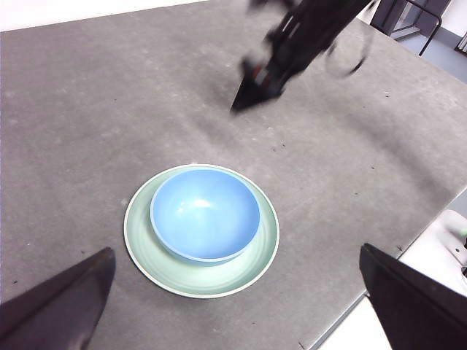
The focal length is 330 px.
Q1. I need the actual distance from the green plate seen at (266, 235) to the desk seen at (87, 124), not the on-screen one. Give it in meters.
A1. 0.339 meters

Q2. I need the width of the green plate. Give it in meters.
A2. 0.205 meters

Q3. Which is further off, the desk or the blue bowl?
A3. the desk

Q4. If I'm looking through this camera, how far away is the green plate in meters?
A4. 0.456 meters

